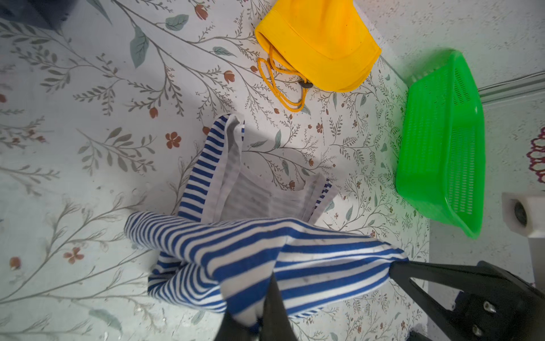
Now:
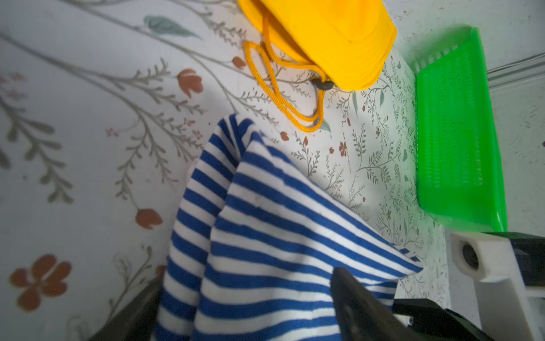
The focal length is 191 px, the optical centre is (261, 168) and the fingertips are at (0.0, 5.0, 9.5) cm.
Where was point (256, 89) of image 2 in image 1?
[262, 83]
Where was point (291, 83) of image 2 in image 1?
[285, 82]
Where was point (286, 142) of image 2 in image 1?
[277, 114]
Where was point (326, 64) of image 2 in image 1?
[307, 72]
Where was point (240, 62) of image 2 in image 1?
[255, 68]
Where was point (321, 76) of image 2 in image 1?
[303, 79]
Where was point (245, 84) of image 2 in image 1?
[256, 80]
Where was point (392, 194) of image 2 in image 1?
[364, 171]
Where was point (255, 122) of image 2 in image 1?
[259, 100]
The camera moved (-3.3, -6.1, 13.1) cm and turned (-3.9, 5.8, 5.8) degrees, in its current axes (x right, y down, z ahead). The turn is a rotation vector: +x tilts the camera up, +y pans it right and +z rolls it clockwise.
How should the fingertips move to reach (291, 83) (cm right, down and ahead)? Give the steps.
Match in image 1: (285, 82)
Lens distortion: small
With the camera's turn undone = (285, 82) rotated by (3.9, -5.8, -5.8) degrees = (256, 65)
Parallax in x = 256 - 291 = -35 px
Pixels from centre = 256 - 261 = -5 px
Depth = (focal length * move right - pixels from centre * move ahead) / parallax = (191 * (-3.3) - (-5) * 13.1) / (-35) = (-630.3 - (-65.5)) / (-35) = -564.8 / (-35) = 16.1 cm
Right of the camera ≈ 2.6 cm
Down from the camera ≈ -6.7 cm
From the fingertips = (right, down, depth) - fingertips = (2.6, -6.7, 16.1) - (0.0, 5.0, 9.5) = (2.6, -11.7, 6.6) cm
If I closed now, would that point be between the fingertips? no
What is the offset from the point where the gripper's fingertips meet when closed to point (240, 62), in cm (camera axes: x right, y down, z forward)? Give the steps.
Match in image 1: (255, 68)
Lens distortion: small, but non-square pixels can throw off triangulation
Depth by eye ≈ 12.7 cm
Right of the camera ≈ -1.3 cm
Down from the camera ≈ -6.6 cm
From the fingertips = (right, down, depth) - fingertips = (-1.3, -6.6, 12.7) - (0.0, 5.0, 9.5) = (-1.3, -11.6, 3.2) cm
If I closed now, would that point be between the fingertips? no
